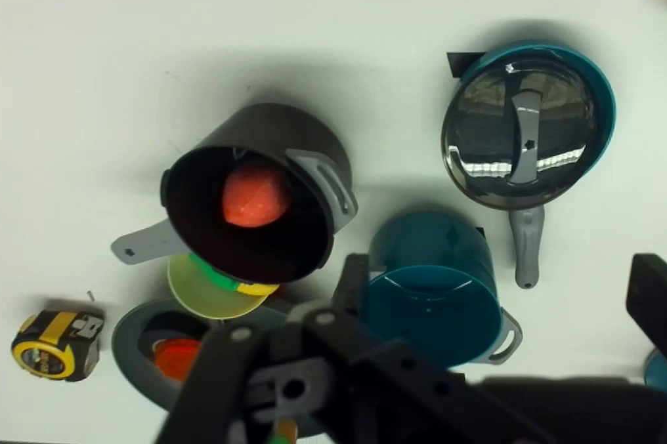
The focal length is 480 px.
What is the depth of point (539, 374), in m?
0.530
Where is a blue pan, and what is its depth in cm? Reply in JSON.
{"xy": [606, 105], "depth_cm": 31.9}
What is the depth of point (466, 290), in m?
0.440
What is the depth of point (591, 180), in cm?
38.3
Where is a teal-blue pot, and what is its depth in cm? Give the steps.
Position in the image: (434, 247)
Edge pixels: (399, 215), (457, 364)
Size in pixels = √((457 - 399)² + (364 - 215)²) = 160 px
True size ≈ 13.2 cm
Distance = focal length × true size / size in pixels = 480 × 13.2 / 160 = 39.6 cm
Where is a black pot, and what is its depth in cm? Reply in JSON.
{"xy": [276, 126], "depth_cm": 31.7}
